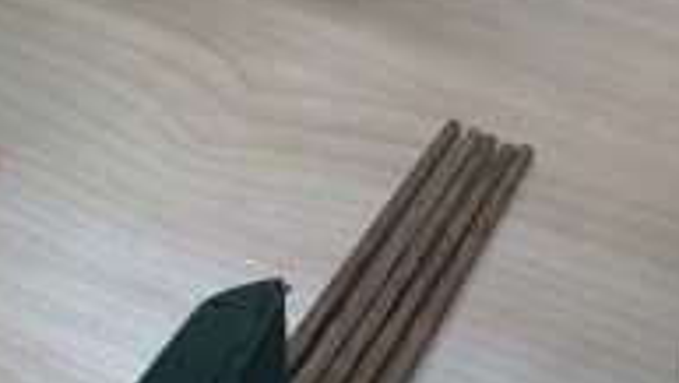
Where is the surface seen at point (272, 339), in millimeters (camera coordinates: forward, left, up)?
(93, 8, -18)

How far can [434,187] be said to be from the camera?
0.211 m

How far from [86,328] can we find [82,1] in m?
0.129

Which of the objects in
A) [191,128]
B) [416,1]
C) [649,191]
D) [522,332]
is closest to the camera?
[522,332]

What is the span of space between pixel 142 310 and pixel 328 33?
0.112m

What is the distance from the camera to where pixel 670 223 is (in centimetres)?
20.1

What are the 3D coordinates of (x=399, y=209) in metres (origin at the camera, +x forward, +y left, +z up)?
(0.208, -0.017, -0.005)

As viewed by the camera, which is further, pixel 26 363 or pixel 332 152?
pixel 332 152

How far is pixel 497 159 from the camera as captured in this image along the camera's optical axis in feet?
0.708

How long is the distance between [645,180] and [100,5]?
188 mm

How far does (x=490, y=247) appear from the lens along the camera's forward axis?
0.201m

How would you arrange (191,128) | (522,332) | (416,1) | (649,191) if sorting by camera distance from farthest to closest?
(416,1) > (191,128) > (649,191) > (522,332)

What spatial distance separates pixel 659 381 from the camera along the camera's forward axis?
0.173 m

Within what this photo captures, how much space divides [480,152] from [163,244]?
0.091 m

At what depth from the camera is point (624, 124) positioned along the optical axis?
22.5 centimetres

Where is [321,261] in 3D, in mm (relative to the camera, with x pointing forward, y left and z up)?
(203, 4, -19)

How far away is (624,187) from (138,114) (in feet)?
0.478

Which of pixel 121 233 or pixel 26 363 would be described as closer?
pixel 26 363

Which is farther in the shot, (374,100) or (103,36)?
(103,36)

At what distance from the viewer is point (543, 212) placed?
0.207m

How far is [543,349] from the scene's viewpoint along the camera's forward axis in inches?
7.13

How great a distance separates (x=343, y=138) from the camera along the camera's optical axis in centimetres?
23.0

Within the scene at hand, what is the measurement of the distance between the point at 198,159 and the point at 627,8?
5.89 inches
